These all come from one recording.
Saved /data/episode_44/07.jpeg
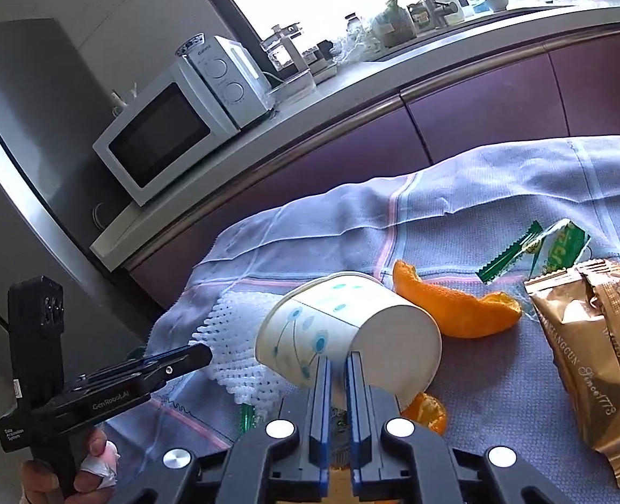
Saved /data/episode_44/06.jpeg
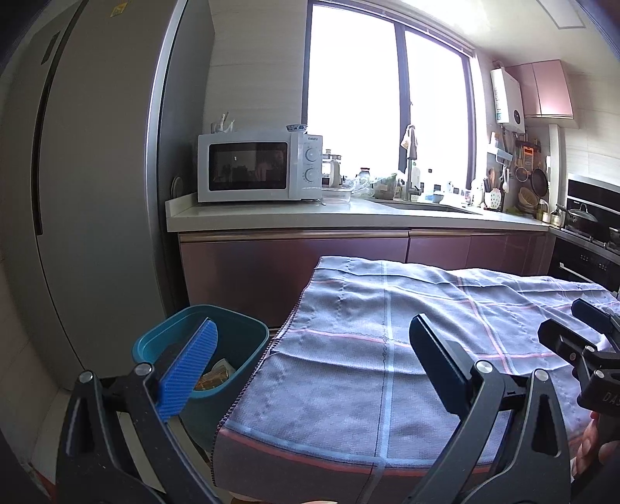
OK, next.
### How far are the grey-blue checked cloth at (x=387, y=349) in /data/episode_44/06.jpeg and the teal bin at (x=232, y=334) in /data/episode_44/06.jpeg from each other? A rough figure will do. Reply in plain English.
It's about 29cm.

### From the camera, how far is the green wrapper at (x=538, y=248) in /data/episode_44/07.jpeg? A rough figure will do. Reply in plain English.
The depth is 15cm.

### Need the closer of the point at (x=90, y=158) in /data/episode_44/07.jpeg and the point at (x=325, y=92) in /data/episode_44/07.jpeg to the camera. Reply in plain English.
The point at (x=325, y=92) in /data/episode_44/07.jpeg sits closer.

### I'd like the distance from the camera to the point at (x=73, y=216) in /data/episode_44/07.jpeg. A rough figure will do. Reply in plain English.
It's about 68cm away.

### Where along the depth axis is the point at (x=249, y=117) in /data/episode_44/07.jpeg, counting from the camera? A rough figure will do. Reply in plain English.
About 74cm.

